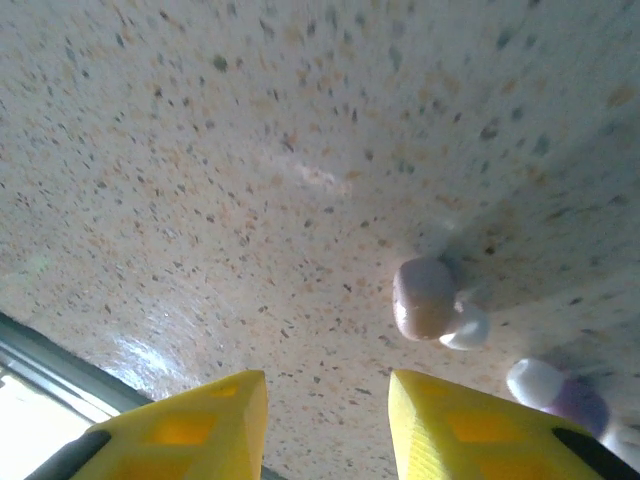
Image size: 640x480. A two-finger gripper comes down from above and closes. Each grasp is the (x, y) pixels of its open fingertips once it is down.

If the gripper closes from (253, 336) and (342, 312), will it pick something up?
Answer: No

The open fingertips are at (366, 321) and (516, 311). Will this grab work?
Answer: Yes

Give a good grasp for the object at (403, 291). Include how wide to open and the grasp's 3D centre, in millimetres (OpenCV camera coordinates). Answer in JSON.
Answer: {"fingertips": [[364, 312], [509, 304]], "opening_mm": 38, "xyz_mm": [28, 17, 102]}

